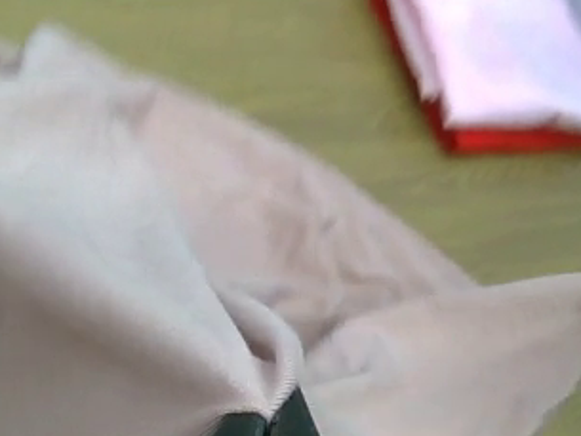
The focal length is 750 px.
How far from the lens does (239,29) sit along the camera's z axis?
1.987 ft

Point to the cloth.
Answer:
(92, 277)

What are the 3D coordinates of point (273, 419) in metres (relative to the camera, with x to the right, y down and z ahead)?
(-0.003, 0.032, 0.117)

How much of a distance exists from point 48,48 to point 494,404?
34.0 centimetres

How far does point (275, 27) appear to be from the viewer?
0.631m

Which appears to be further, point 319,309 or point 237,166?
point 237,166

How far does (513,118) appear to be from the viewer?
0.675m

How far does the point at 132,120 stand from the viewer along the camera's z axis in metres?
0.474

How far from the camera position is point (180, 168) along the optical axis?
490 millimetres

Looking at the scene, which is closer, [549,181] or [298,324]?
[298,324]

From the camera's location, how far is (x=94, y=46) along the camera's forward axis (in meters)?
0.516

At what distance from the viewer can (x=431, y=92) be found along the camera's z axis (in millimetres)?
647

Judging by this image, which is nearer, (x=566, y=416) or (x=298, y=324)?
(x=298, y=324)

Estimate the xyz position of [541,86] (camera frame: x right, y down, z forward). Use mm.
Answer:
(233, -120, 704)

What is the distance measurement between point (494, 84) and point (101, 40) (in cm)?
34.1

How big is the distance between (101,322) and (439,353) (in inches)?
6.67

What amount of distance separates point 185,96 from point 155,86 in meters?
0.023

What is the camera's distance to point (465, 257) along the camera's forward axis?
61.5 centimetres
